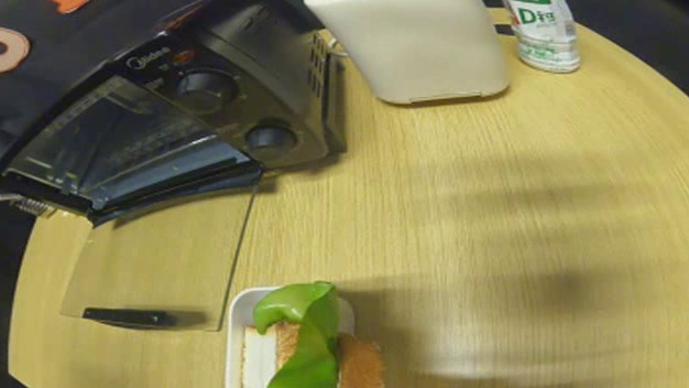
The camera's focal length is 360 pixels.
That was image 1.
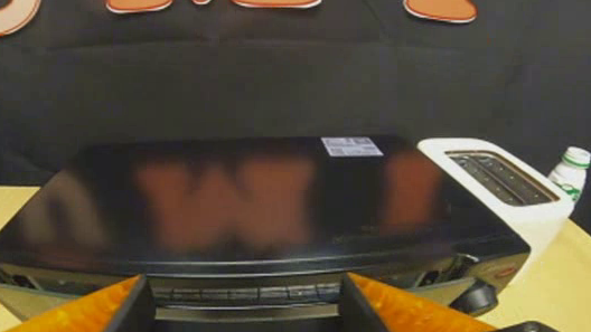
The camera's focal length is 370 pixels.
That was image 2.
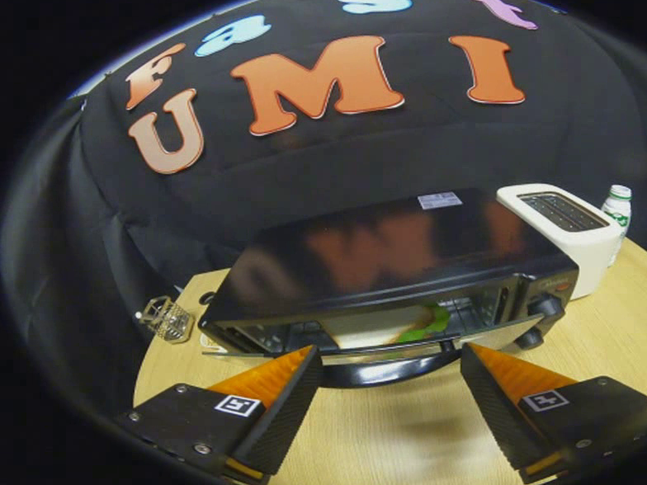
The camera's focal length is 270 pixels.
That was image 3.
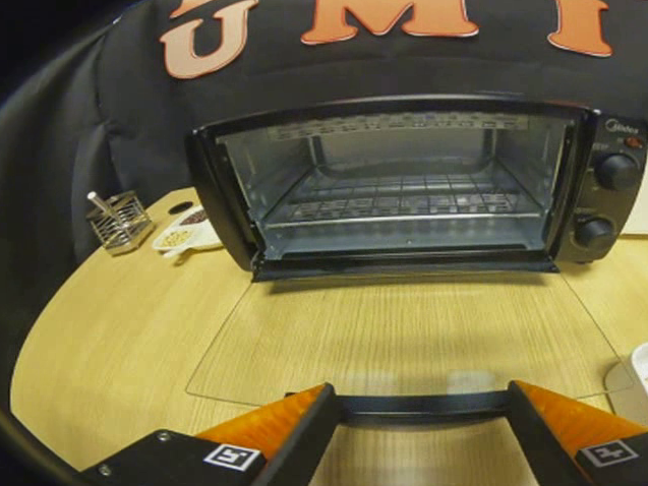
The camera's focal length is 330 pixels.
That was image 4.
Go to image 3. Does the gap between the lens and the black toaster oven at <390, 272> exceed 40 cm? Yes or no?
No.
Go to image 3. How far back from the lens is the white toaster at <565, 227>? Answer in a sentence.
The estimated depth of the white toaster at <565, 227> from the camera is 24.3 cm.
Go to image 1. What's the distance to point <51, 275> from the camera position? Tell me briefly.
Point <51, 275> appears at a camera distance of 48.0 cm.
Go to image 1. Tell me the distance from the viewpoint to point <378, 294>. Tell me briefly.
Point <378, 294> has a depth from the camera of 23.6 cm.
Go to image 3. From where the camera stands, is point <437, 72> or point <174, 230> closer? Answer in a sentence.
Of point <174, 230> and point <437, 72>, the one nearer the lens is point <437, 72>.
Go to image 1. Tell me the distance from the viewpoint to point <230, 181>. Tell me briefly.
The camera depth at point <230, 181> is 31.4 cm.
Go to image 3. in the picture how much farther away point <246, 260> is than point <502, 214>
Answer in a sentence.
From the viewpoint, point <246, 260> is farther than point <502, 214> by approximately 9.6 cm.
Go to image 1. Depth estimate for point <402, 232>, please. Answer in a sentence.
From where the picture was taken, point <402, 232> is about 25.2 cm away.
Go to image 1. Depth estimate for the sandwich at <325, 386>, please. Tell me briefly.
The camera depth at the sandwich at <325, 386> is 10.7 cm.
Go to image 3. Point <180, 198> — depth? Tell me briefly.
Point <180, 198> is at a depth of 77.6 cm.
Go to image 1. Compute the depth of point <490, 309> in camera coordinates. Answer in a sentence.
The estimated depth of point <490, 309> from the camera is 20.6 cm.
